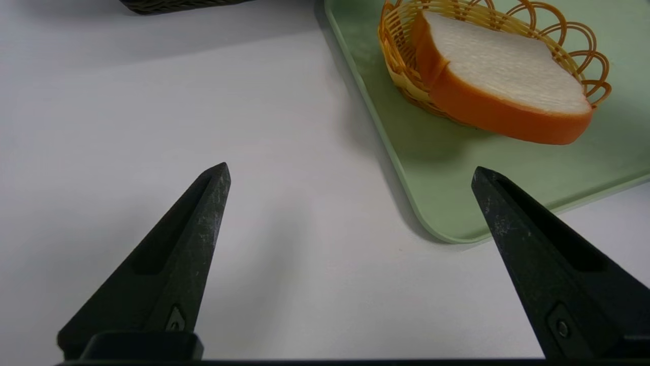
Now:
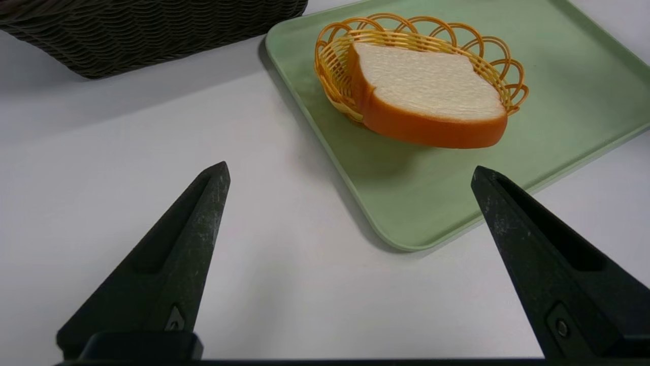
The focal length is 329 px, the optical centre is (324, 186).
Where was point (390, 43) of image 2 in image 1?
[460, 16]
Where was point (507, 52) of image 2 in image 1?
[593, 42]
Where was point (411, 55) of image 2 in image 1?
[484, 32]
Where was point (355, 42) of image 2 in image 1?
[424, 11]
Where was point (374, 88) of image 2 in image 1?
[447, 62]
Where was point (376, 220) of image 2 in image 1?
[419, 205]
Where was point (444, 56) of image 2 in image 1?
[520, 39]
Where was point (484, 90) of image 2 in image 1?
[566, 82]
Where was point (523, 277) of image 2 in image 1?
on the gripper
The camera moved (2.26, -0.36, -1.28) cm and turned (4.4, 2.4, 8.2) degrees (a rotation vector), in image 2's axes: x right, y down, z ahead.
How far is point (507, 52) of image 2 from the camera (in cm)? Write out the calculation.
In image 1: (593, 42)
Lens distortion: small
Without the rotation = (593, 42) rotated by (-4.4, -2.4, -8.2) degrees = (543, 42)
Parallax in x = 543 − 507 = 36 px
Pixels from centre = 543 − 324 = 219 px
Depth = (focal length × move right − pixels from centre × move ahead) ÷ parallax = (329 × 2.26 − 219 × (-1.28)) ÷ 36 = (743.54 − (-280.32)) ÷ 36 = 1023.86 ÷ 36 = 28.4 cm
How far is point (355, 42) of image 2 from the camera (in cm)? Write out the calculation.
In image 1: (424, 11)
Lens distortion: small
Without the rotation = (424, 11) rotated by (-4.4, -2.4, -8.2) degrees = (383, 33)
Parallax in x = 383 − 355 = 28 px
Pixels from centre = 383 − 324 = 59 px
Depth = (focal length × move right − pixels from centre × move ahead) ÷ parallax = (329 × 2.26 − 59 × (-1.28)) ÷ 28 = (743.54 − (-75.52)) ÷ 28 = 819.06 ÷ 28 = 29.3 cm
